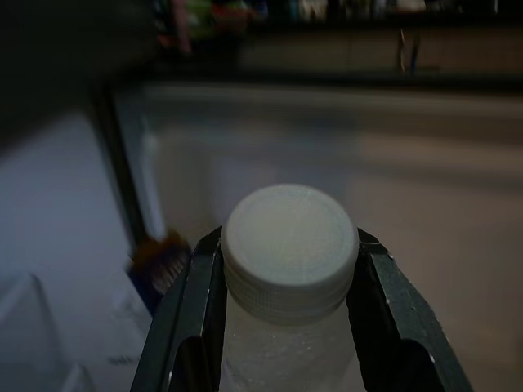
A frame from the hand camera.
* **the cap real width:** 3 cm
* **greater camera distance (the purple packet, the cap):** the purple packet
